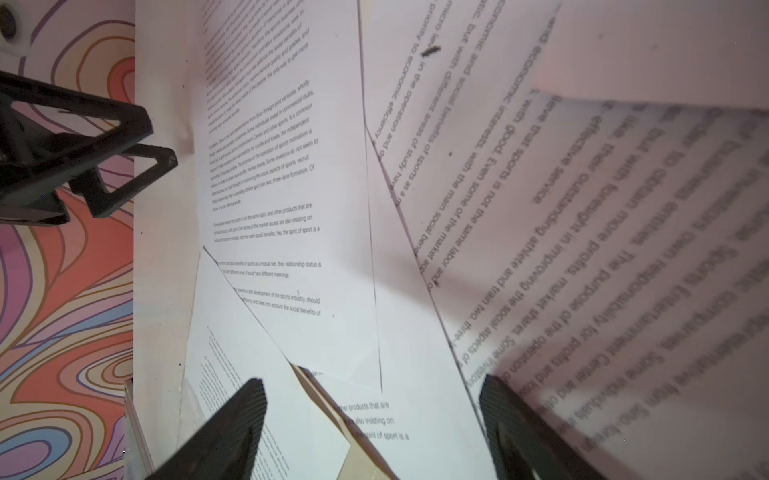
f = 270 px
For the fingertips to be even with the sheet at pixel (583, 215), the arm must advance 0.010 meters.
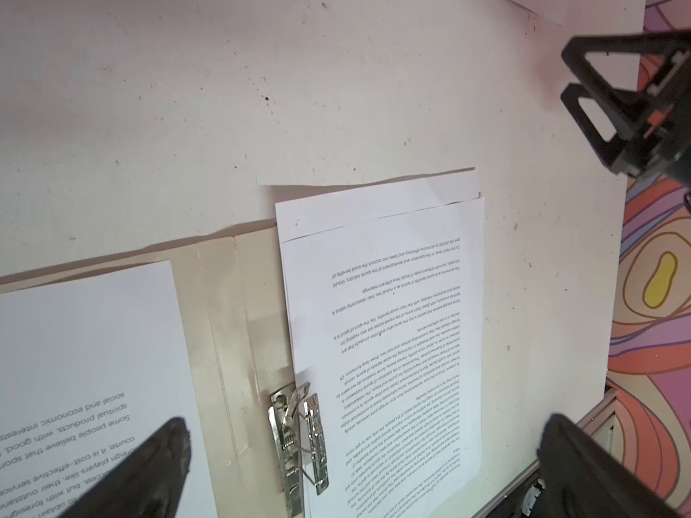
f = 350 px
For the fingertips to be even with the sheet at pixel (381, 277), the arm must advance 0.183 meters.
